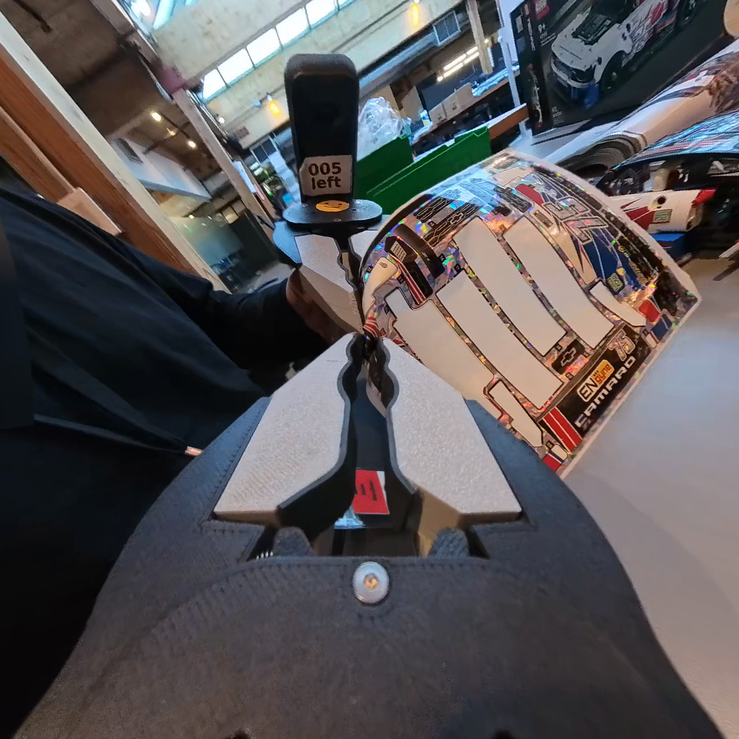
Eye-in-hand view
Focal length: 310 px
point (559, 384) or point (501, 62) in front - Point (559, 384)
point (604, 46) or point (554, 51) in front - Point (604, 46)
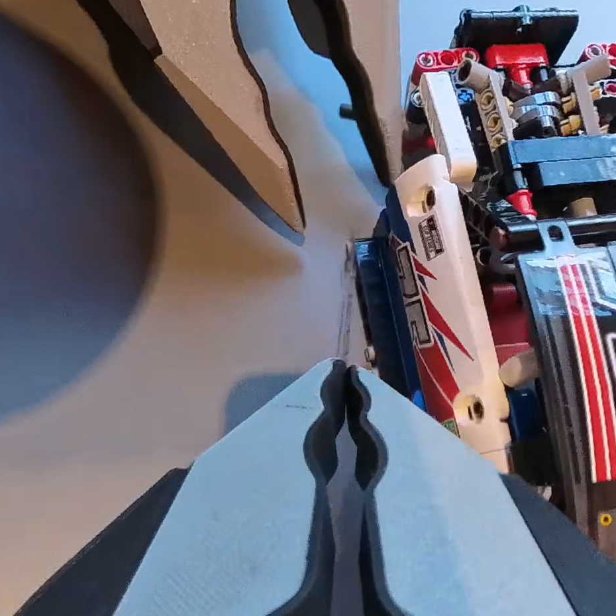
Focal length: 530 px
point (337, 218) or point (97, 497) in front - Point (97, 497)
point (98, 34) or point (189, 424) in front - Point (189, 424)
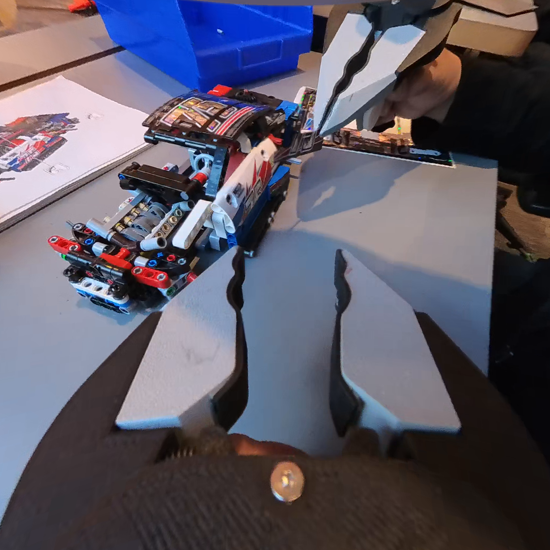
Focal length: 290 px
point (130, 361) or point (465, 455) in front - Point (465, 455)
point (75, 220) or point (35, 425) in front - Point (35, 425)
